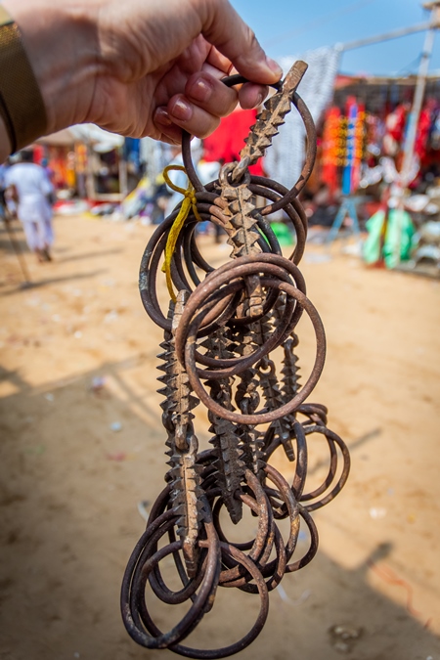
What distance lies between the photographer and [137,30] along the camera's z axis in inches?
31.9

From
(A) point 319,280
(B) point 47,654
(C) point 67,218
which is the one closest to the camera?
(B) point 47,654

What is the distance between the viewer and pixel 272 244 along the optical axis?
2.56ft

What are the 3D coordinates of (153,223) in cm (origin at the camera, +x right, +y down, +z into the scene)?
(-157, -250, 1093)

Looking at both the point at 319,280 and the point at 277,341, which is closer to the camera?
the point at 277,341

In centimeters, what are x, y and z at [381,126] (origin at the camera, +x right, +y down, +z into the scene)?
(286, -359, 823)

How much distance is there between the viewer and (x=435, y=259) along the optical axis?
21.7ft

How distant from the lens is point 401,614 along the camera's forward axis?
190 cm

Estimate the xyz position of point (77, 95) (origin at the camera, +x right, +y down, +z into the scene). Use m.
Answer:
(-0.26, -0.43, 0.86)

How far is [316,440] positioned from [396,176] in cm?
496

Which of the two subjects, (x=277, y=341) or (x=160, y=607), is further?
(x=160, y=607)

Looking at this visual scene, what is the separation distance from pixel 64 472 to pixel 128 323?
2.28 meters

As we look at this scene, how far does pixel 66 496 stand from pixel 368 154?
24.3 ft

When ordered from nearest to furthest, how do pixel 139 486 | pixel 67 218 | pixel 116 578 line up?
pixel 116 578 < pixel 139 486 < pixel 67 218

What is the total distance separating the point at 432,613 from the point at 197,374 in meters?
1.89

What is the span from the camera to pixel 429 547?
2.19 meters

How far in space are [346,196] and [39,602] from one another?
7614 millimetres

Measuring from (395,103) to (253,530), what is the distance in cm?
827

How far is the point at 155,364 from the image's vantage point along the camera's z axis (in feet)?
13.1

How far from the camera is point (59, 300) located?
555 centimetres

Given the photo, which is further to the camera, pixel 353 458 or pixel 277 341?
pixel 353 458

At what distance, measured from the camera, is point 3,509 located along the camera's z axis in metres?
2.42

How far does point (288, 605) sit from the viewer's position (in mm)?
1944
